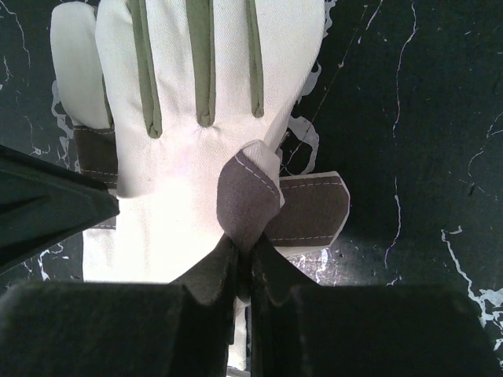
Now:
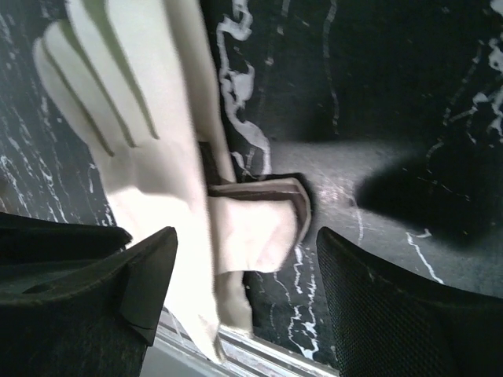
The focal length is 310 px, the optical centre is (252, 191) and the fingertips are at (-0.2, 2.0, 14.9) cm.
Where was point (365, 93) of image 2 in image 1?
[428, 104]
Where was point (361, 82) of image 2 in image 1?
[425, 95]
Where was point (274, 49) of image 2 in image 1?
[349, 55]
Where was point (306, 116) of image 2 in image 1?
[366, 118]
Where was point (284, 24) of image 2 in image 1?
[364, 36]
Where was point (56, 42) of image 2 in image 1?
out of view
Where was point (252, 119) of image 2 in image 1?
[308, 115]
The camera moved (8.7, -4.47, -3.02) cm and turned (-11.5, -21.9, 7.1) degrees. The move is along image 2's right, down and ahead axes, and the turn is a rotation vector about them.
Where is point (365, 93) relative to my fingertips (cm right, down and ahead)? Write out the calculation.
Match in image 1: (428, 104)
Lens distortion: small
Corrected for the turn = (428, 104) rotated by (11.5, 21.9, -7.1) degrees = (654, -68)
Shift in x = 654 - 365 = 289 px
Pixels from centre = 654 - 252 = 402 px
Depth = (focal length × move right - pixels from centre × move ahead) / shift = (310 × 8.7 - 402 × (-3.02)) / 289 = (2697 - (-1214.04)) / 289 = 3911.04 / 289 = 13.5 cm
Right of the camera ≈ 5.0 cm
Down from the camera ≈ -4.4 cm
From the fingertips = (right, down, depth) - fingertips = (5.0, -4.4, 13.5) - (-0.2, 2.0, 14.9) = (5.2, -6.4, -1.4) cm
Between the fingers? no
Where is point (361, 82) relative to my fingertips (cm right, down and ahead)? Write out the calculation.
Match in image 1: (425, 95)
Lens distortion: small
Corrected for the turn = (425, 95) rotated by (11.5, 21.9, -7.1) degrees = (649, -81)
Shift in x = 649 - 361 = 288 px
Pixels from centre = 649 - 252 = 397 px
Depth = (focal length × move right - pixels from centre × move ahead) / shift = (310 × 8.7 - 397 × (-3.02)) / 288 = (2697 - (-1198.94)) / 288 = 3895.94 / 288 = 13.5 cm
Right of the camera = (x - centre x) × depth / focal length = (361 - 252) × 13.5 / 310 = 4.7 cm
Down from the camera = (y - centre y) × depth / focal length = (82 - 191) × 13.5 / 310 = -4.7 cm
From the fingertips = (right, down, depth) - fingertips = (4.7, -4.7, 13.5) - (-0.2, 2.0, 14.9) = (4.9, -6.7, -1.4) cm
Between the fingers? no
